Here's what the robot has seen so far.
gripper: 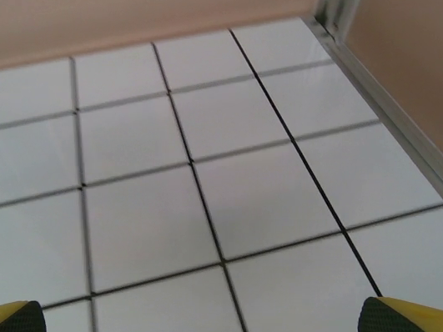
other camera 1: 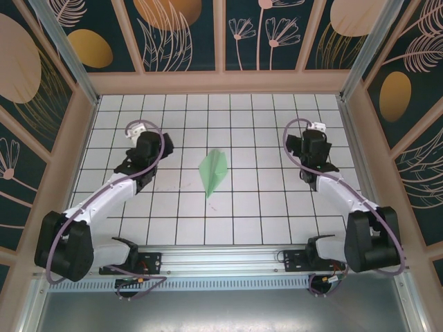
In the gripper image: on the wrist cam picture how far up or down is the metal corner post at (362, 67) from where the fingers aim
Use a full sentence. Aligning the fingers with the metal corner post at (362, 67), as seen in the wrist camera, takes a vertical move of 3.7 centimeters up.
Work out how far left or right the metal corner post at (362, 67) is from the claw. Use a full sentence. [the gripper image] The side offset from the fingertips to the metal corner post at (362, 67) works out to 19.0 centimeters right.
